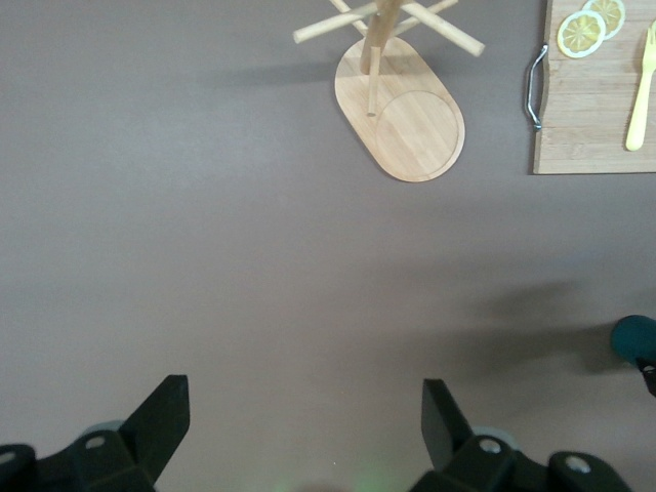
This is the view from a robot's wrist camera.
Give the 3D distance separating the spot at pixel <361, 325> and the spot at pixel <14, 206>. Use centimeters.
approximately 56.3 centimeters

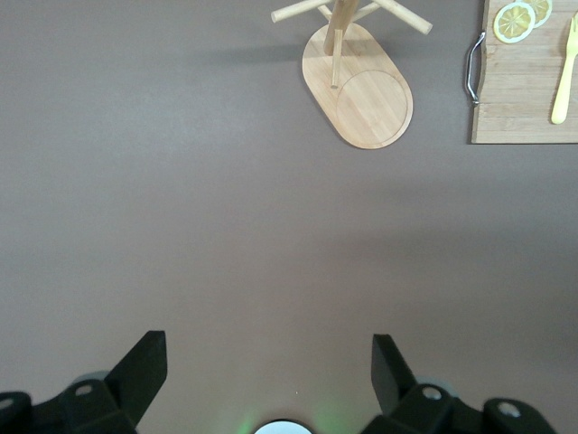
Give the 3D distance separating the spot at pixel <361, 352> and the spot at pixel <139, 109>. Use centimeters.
approximately 60.5 centimeters

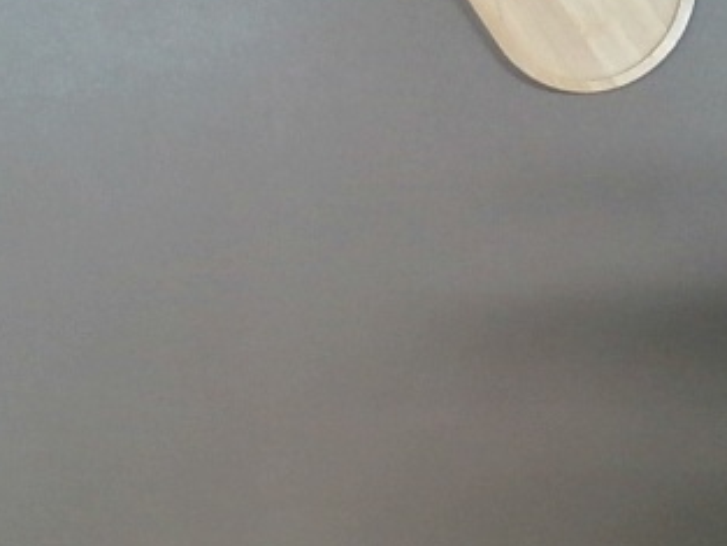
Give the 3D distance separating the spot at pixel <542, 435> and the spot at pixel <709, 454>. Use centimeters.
approximately 12.3 centimeters

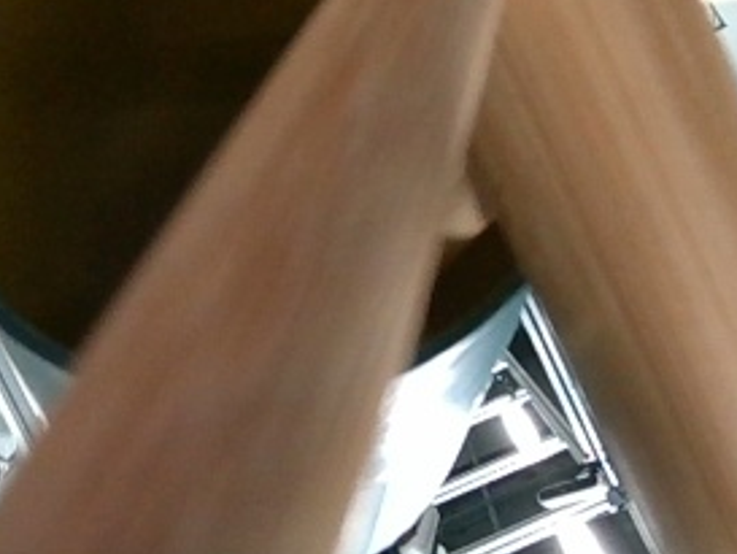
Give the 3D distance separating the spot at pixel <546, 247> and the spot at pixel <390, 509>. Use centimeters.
approximately 6.6 centimeters

